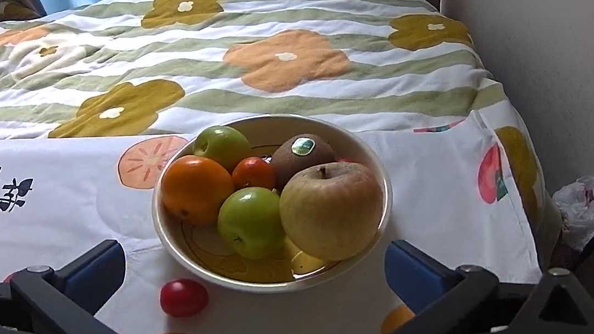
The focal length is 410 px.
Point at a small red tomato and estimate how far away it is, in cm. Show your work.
Location: (183, 297)
Opposite edges: (159, 298), (209, 298)
Apparent span = 209 − 159 = 50 px
Actual span ≈ 3.7 cm
Distance = focal length × actual span / apparent span = 410 × 3.7 / 50 = 30.3 cm
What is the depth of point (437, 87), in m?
0.767
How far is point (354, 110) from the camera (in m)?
0.763
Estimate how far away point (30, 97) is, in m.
0.942
